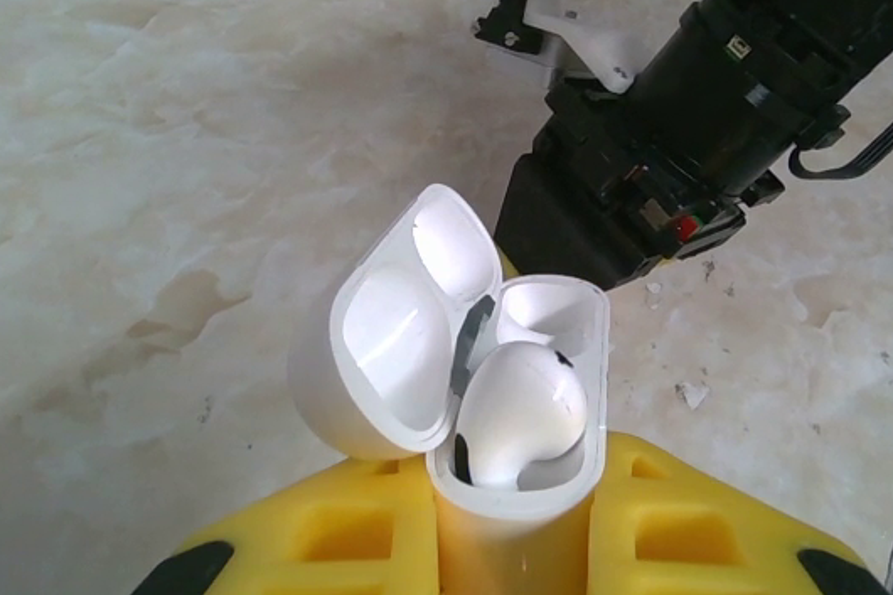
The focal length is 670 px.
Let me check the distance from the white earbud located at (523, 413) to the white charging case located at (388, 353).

1.8 centimetres

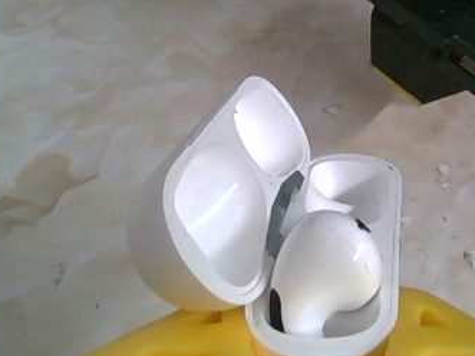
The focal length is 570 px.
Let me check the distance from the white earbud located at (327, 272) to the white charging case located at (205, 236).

1.8 centimetres

